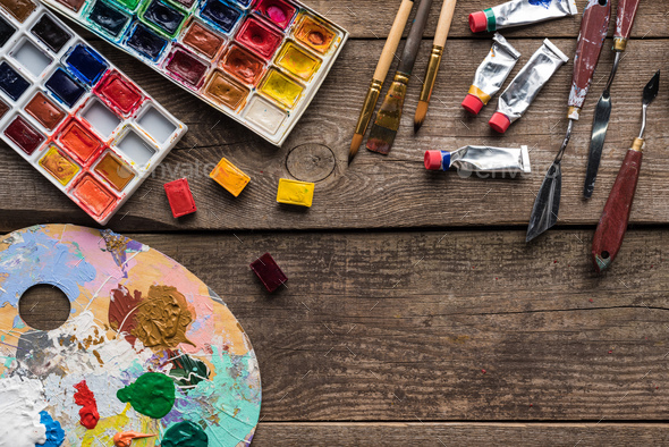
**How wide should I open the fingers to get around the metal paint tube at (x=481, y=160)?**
1.9 centimeters

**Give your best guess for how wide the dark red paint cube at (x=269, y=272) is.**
1.7 centimeters

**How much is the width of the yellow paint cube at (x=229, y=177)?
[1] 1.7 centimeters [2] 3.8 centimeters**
[1]

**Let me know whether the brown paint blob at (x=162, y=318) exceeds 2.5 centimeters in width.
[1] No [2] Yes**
[2]

